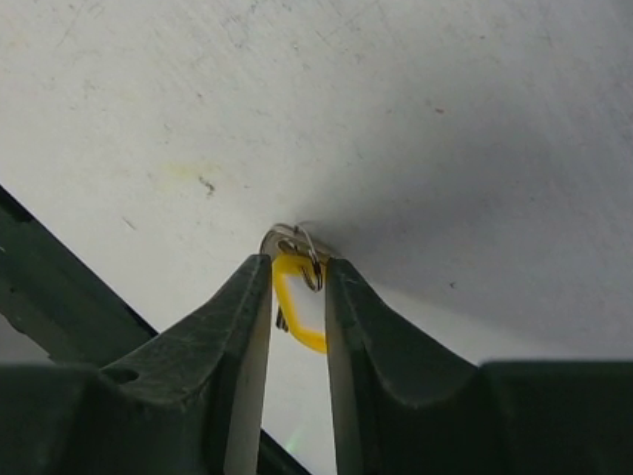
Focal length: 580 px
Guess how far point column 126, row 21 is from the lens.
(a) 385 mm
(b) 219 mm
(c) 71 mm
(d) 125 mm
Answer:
d
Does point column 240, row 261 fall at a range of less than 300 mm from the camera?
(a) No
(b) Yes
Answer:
b
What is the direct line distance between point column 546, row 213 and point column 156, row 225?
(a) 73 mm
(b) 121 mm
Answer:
b
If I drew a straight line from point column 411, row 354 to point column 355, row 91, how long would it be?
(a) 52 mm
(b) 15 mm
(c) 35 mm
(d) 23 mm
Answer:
a
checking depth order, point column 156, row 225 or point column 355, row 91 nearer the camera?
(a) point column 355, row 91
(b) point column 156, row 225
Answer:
a
